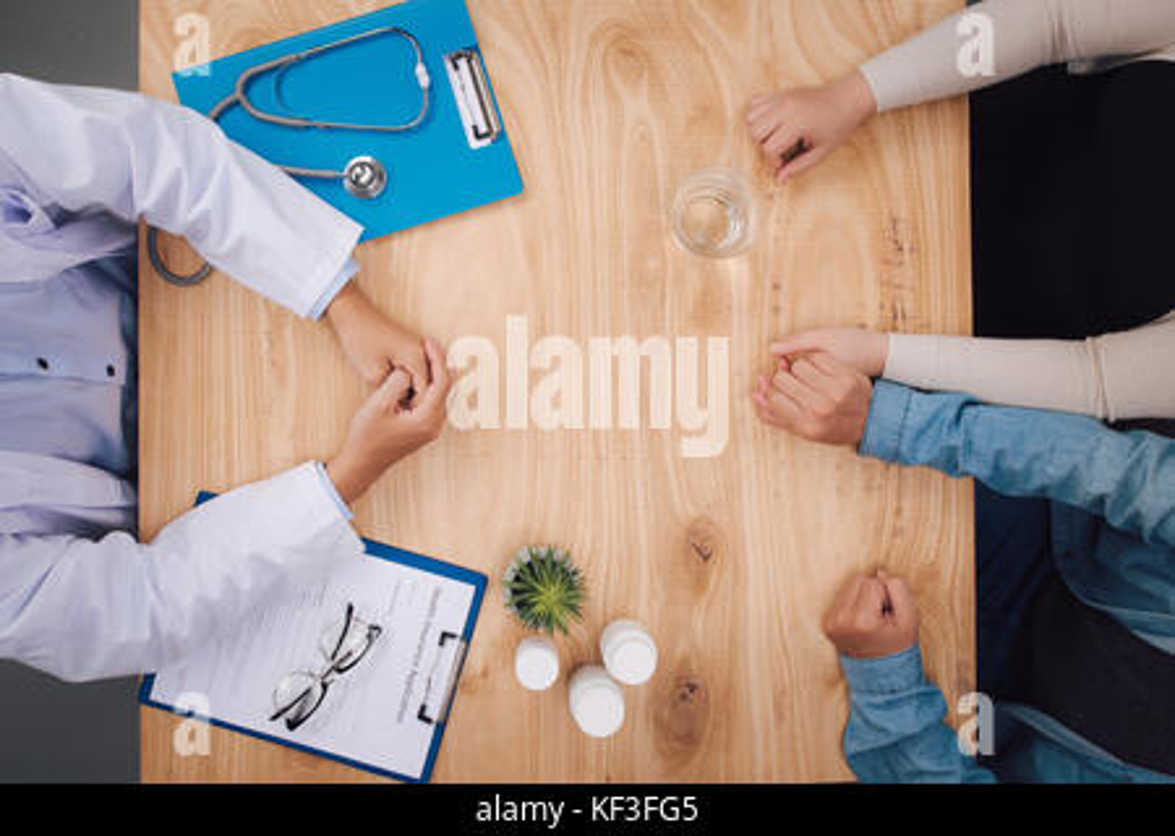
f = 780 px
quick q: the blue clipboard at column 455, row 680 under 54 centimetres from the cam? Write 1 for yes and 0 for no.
0

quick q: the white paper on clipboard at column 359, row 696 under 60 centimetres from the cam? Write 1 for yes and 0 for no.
0

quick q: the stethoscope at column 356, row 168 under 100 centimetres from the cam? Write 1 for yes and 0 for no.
1

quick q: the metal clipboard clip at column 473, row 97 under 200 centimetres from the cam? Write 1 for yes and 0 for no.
1

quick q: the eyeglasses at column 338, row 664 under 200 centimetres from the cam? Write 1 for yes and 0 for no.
1

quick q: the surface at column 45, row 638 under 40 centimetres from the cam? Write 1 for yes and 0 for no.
0

